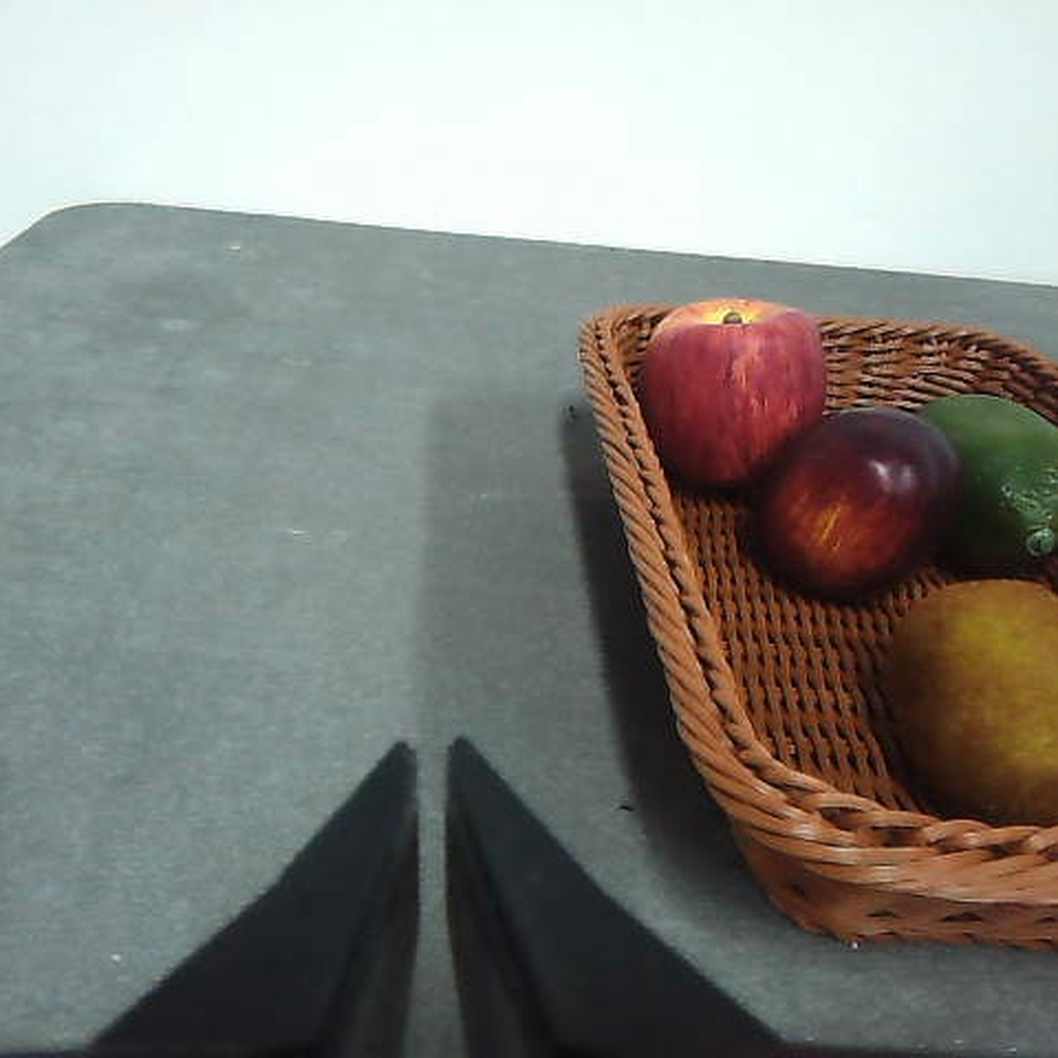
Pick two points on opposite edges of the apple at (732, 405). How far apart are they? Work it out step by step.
Actual size ≈ 7.1 cm
Edges: (732, 300), (732, 486)
Size in the image = 486 - 300 = 186 px
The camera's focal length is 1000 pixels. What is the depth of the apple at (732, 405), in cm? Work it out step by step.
Depth = focal length × actual size / size in the image = 1000 × 7.1 / 186 = 38.2 cm
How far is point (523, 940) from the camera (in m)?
0.079
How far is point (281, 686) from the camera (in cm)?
30.2
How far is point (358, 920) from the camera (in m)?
0.082
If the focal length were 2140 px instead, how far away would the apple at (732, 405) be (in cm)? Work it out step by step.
Depth = focal length × actual size / size in the image = 2140 × 7.1 / 186 = 81.7 cm
